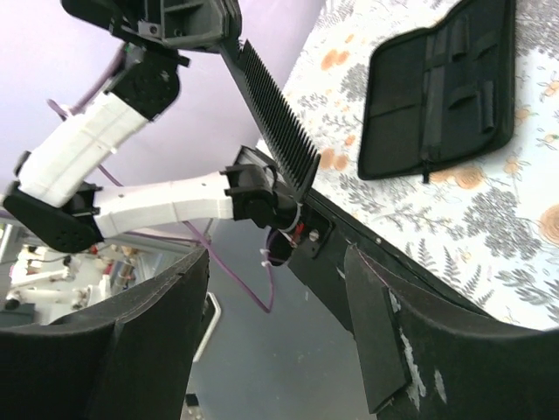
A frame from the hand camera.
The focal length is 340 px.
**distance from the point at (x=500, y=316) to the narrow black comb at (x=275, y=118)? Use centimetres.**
Around 30.6cm, point to point.

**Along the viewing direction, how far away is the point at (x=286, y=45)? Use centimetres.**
Depth: 78.9cm.

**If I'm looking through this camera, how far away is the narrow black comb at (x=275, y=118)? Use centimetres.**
Maybe 17.1cm.

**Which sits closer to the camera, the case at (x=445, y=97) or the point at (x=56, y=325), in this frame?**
The point at (x=56, y=325) is closer to the camera.

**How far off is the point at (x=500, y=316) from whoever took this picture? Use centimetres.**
About 32.9cm from the camera.

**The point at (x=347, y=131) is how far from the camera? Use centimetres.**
57.5cm from the camera.

